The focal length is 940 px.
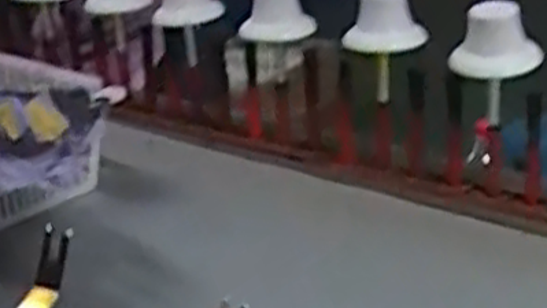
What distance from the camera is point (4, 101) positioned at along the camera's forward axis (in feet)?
3.528

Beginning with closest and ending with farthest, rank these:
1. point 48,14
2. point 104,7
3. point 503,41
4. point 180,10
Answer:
point 503,41
point 180,10
point 104,7
point 48,14

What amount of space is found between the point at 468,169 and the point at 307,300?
268mm

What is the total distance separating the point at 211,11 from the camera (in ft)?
4.913

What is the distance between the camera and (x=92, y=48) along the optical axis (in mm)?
1902

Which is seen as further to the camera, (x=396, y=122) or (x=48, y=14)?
(x=48, y=14)

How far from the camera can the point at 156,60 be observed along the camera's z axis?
1681 mm

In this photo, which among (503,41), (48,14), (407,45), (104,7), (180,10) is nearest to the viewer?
(503,41)

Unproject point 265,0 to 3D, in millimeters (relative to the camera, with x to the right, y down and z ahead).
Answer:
(-11, -213, 1306)

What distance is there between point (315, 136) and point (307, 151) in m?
0.025

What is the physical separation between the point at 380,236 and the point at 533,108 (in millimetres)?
233

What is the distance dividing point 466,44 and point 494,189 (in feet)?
0.604

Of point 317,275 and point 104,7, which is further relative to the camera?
point 104,7

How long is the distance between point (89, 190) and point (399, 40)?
1.550 ft

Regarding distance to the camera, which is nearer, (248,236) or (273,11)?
(248,236)

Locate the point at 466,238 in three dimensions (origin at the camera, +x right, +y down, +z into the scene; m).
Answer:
(0.217, 0.096, 1.048)

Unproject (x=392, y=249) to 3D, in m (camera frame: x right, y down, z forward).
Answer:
(0.135, 0.109, 1.056)

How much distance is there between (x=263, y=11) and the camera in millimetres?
1301

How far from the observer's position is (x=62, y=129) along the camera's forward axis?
1.082 m

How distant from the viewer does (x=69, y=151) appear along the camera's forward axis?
1050 mm

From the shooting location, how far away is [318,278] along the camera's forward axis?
3.471 ft

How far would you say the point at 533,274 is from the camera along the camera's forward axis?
3.329 ft

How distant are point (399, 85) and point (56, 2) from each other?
898 millimetres
